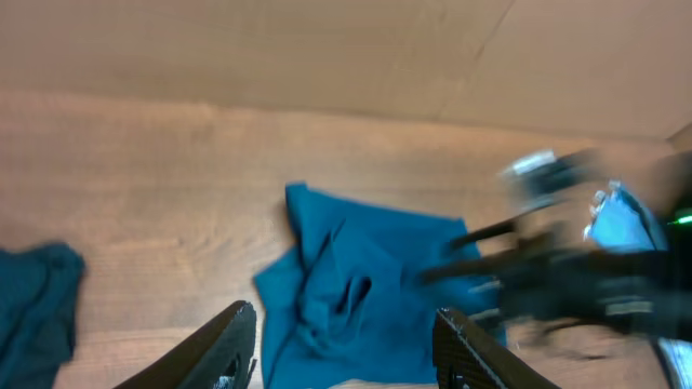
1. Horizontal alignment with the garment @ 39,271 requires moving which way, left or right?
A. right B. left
B
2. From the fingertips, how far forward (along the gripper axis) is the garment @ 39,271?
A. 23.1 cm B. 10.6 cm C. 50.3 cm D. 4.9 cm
A
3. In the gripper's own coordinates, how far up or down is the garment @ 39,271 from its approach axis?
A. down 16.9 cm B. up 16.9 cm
A
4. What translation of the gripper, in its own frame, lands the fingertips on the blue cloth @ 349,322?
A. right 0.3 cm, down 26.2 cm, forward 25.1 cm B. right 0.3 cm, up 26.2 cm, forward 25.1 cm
A
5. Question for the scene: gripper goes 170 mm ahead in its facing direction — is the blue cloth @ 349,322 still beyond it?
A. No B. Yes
B
